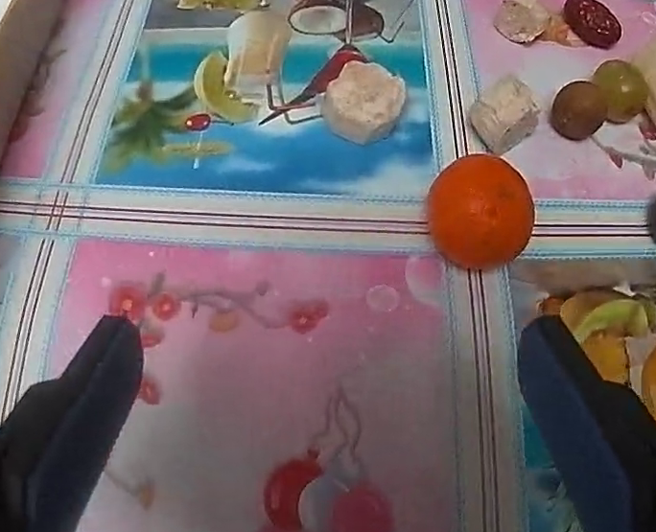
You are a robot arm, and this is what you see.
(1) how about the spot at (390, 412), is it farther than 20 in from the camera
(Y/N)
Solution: N
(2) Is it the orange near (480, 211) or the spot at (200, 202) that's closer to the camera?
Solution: The orange near (480, 211)
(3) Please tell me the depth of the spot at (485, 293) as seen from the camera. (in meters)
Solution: 0.185 m
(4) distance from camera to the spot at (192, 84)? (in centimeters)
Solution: 22.0 cm
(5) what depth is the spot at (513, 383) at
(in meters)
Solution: 0.172 m
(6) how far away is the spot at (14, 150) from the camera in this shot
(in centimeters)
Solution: 20.4 cm
